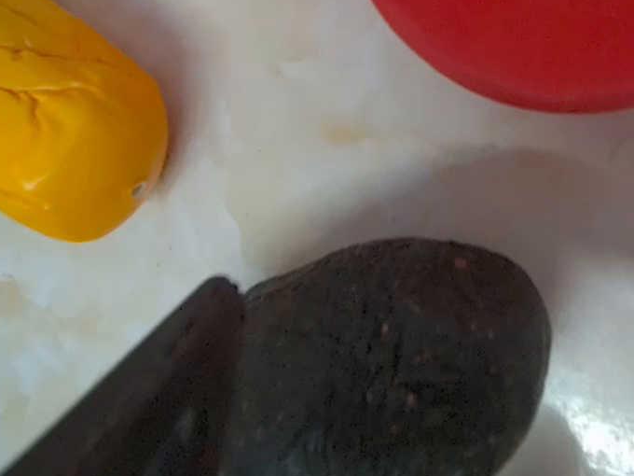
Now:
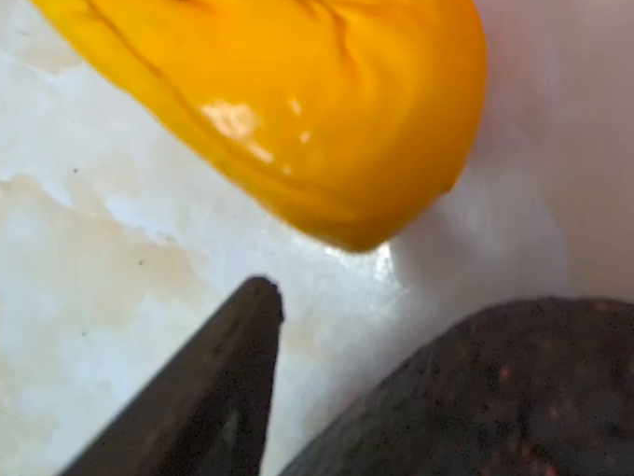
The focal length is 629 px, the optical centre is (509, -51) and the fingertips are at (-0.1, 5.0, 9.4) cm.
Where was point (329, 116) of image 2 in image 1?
[25, 155]
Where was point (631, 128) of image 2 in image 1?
[270, 146]
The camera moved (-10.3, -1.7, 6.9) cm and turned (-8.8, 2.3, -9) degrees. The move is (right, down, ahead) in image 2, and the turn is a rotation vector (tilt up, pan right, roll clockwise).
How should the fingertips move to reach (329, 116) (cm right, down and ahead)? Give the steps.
Same point in image 1: (25, 155)
Lens distortion: small
With the camera's turn undone = (25, 155) rotated by (8.8, -2.3, 9) degrees = (-21, -22)
Disparity in x = -21 - 329 = -350 px
Pixels from centre = -21 - 509 = -530 px
Depth = (focal length * move right - pixels from centre * move ahead) / disparity = (629 * (-10.3) - (-530) * 6.9) / (-350) = (-6478.7 - (-3657)) / (-350) = -2821.7 / (-350) = 8.1 cm
Right of the camera = (x - centre x) * depth / focal length = (329 - 509) * 8.1 / 629 = -2.3 cm
Down from the camera = (y - centre y) * depth / focal length = (116 - (-51)) * 8.1 / 629 = 2.2 cm
Offset = (right, down, depth) - fingertips = (-2.3, 2.2, 8.1) - (-0.1, 5.0, 9.4) = (-2.2, -2.8, -1.3) cm
Between the fingers? no
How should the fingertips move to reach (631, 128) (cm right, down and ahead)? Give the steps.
Same point in image 1: (270, 146)
Lens distortion: small
With the camera's turn undone = (270, 146) rotated by (8.8, -2.3, 9) degrees = (228, 6)
Disparity in x = 228 - 631 = -403 px
Pixels from centre = 228 - 509 = -281 px
Depth = (focal length * move right - pixels from centre * move ahead) / disparity = (629 * (-10.3) - (-281) * 6.9) / (-403) = (-6478.7 - (-1938.9)) / (-403) = -4539.8 / (-403) = 11.3 cm
Right of the camera ≈ 2.2 cm
Down from the camera ≈ 3.0 cm
Offset = (right, down, depth) - fingertips = (2.2, 3.0, 11.3) - (-0.1, 5.0, 9.4) = (2.3, -2.0, 1.9) cm
Between the fingers? no
